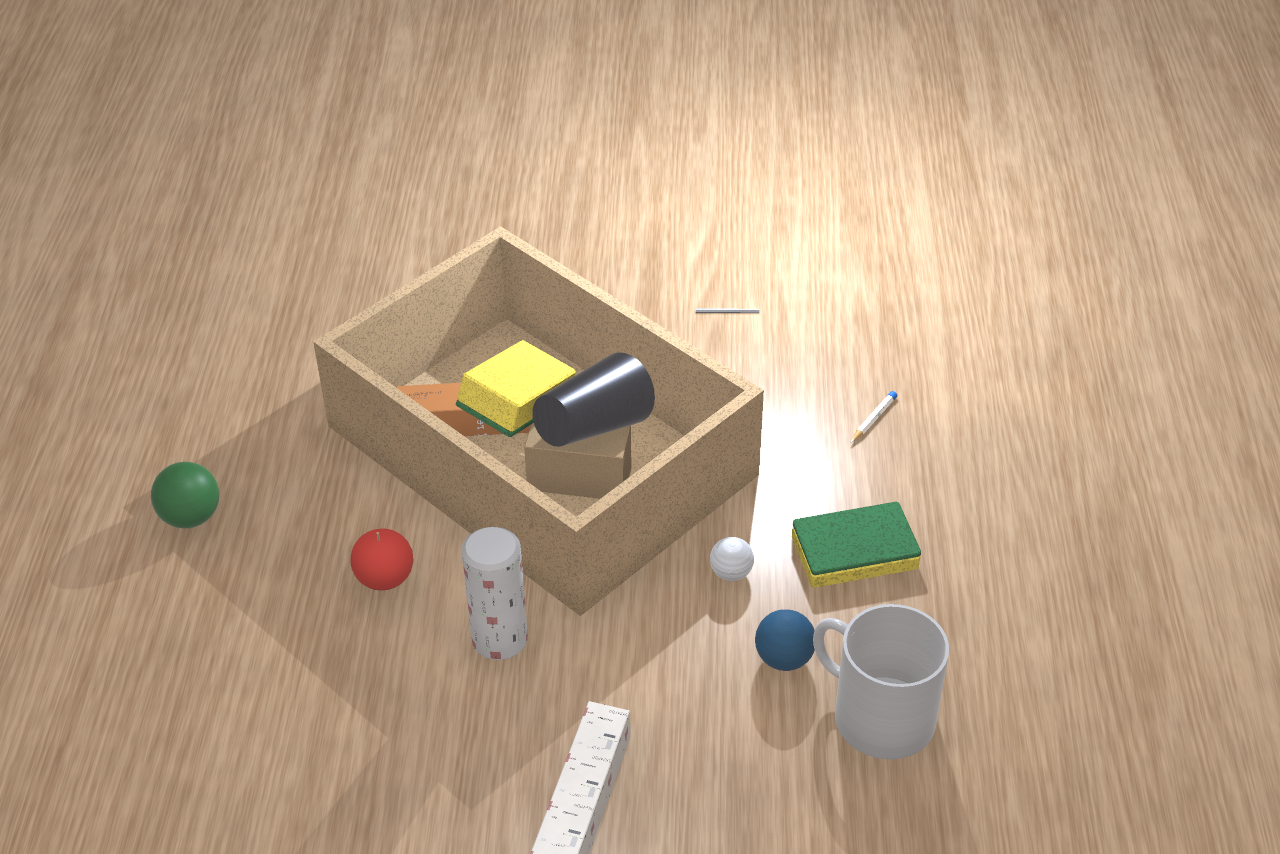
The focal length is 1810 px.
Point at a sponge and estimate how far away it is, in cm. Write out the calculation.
Location: (855, 544)
Opposite edges: (798, 554), (912, 534)
Apparent size = sqrt((912 - 798)^2 + (554 - 534)^2) = 116 px
Physical size: about 11.6 cm
Distance = focal length * physical size / apparent size = 1810 * 11.6 / 116 = 181.0 cm
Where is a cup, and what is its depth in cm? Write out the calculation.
Location: (595, 401)
Opposite edges: (542, 438), (648, 374)
Apparent size = sqrt((648 - 542)^2 + (438 - 374)^2) = 124 px
Physical size: about 12.6 cm
Distance = focal length * physical size / apparent size = 1810 * 12.6 / 124 = 183.9 cm
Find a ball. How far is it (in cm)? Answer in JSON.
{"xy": [731, 558], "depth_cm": 173.7}
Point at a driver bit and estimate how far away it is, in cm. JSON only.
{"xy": [727, 310], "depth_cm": 205.0}
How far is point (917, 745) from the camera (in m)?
1.612
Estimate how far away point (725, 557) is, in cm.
173.9
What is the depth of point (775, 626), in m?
1.656
